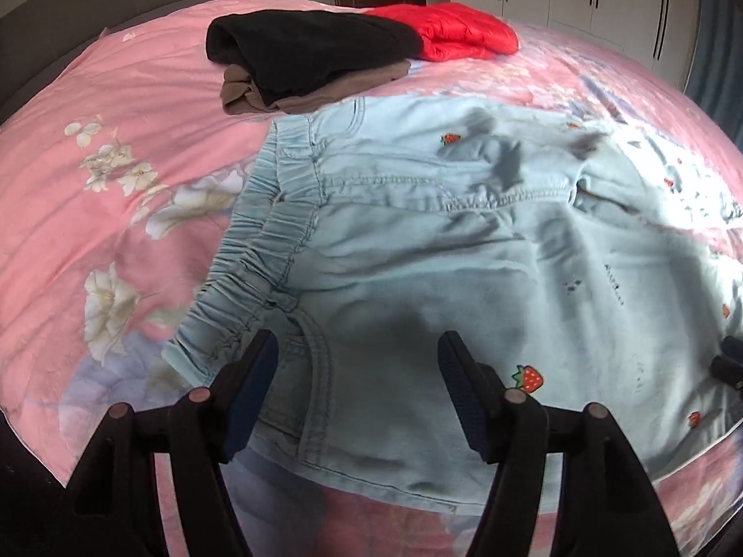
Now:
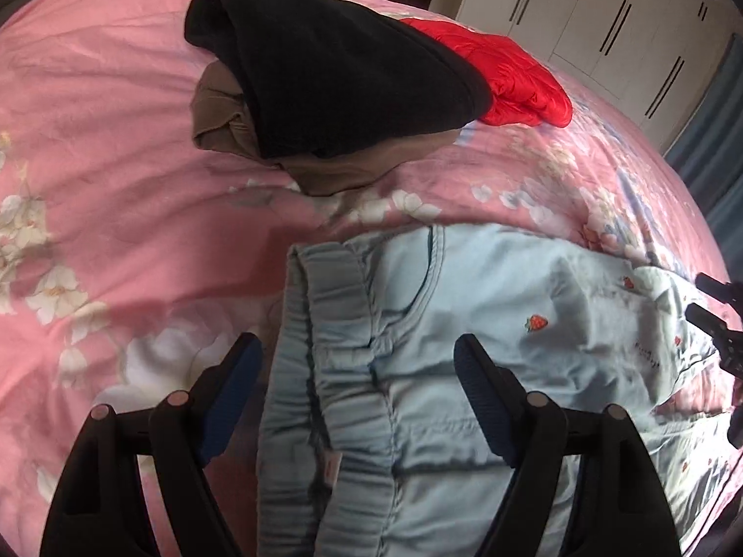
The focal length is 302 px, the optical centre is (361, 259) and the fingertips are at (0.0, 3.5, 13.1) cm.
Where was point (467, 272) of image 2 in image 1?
[384, 116]
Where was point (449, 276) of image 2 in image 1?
[370, 121]
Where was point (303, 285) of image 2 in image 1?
[276, 133]
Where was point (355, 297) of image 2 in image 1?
[303, 132]
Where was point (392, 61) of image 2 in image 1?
[335, 33]
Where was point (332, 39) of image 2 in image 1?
[294, 31]
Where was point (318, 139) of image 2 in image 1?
[295, 84]
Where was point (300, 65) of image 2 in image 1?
[275, 48]
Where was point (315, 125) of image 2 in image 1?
[288, 74]
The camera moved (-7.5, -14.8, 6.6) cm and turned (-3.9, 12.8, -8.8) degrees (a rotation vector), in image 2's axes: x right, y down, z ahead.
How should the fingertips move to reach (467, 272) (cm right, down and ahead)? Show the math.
Match in image 1: (384, 116)
Lens distortion: too large to triangulate
Estimated depth ≈ 16.7 cm
Right of the camera ≈ 6.1 cm
Down from the camera ≈ 0.8 cm
From the fingertips = (right, down, depth) − fingertips = (6.1, 0.8, 16.7) − (0.0, 3.5, 13.1) = (6.1, -2.7, 3.6) cm
Would the fingertips close on that exact spot? no
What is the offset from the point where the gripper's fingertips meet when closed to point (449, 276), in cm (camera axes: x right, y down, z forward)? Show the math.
Match in image 1: (370, 121)
Lens distortion: too large to triangulate
Estimated depth ≈ 16.3 cm
Right of the camera ≈ 4.9 cm
Down from the camera ≈ 1.0 cm
From the fingertips = (right, down, depth) − fingertips = (4.9, 1.0, 16.3) − (0.0, 3.5, 13.1) = (4.9, -2.5, 3.2) cm
Would the fingertips close on that exact spot? no
